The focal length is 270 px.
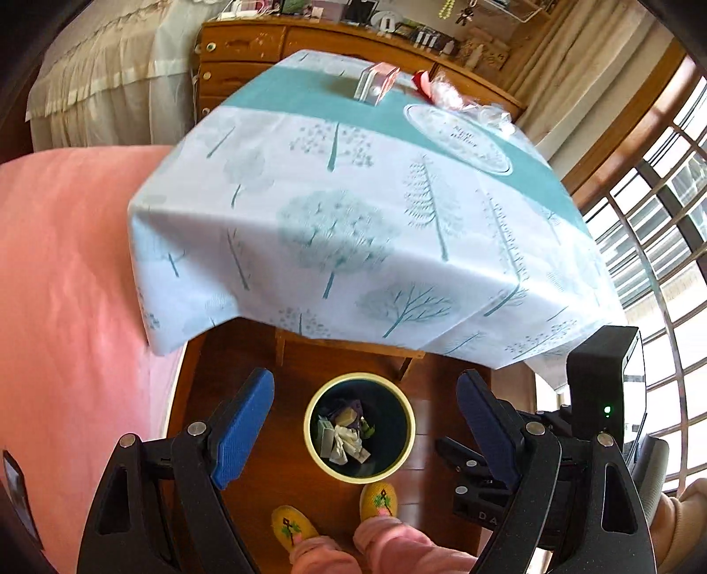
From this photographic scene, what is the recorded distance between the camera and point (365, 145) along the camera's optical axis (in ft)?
0.849

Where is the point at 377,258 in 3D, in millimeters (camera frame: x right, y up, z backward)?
(9, 34, -201)

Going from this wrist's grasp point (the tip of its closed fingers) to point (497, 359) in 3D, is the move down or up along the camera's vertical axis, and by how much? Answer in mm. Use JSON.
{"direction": "down", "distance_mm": 53}

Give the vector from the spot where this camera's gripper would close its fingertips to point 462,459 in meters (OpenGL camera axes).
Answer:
(0.068, -0.074, -0.028)

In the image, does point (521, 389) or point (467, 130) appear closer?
point (467, 130)

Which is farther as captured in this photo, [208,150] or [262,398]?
[208,150]

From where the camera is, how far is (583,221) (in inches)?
15.90

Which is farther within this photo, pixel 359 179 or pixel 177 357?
pixel 177 357

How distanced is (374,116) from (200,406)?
0.787 m

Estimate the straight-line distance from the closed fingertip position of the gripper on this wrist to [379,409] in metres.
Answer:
0.580

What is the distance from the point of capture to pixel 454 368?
940mm

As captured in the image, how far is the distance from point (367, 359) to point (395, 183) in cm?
69.1

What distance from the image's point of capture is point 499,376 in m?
0.825

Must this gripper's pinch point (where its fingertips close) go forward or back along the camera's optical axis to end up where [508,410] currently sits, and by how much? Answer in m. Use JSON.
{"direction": "back", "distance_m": 0.047}

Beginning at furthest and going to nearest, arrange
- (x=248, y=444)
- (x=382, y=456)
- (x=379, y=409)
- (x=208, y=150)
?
(x=379, y=409) > (x=382, y=456) > (x=208, y=150) > (x=248, y=444)

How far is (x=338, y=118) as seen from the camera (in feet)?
0.906

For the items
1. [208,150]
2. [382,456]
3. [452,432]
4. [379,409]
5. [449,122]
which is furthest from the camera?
[452,432]

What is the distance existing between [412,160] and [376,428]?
0.653 m

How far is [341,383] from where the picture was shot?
1.885 feet

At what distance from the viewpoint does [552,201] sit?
37.2 cm

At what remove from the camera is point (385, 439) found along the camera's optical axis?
24.74 inches

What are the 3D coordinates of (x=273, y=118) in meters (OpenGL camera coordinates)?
(-0.105, 0.212, -0.245)

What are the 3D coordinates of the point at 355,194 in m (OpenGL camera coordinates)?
(-0.008, 0.091, -0.214)

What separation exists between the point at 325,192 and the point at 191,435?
193 millimetres

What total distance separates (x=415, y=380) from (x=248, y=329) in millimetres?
558

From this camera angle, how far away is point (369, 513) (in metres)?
0.586

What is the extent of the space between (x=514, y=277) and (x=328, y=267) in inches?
6.65
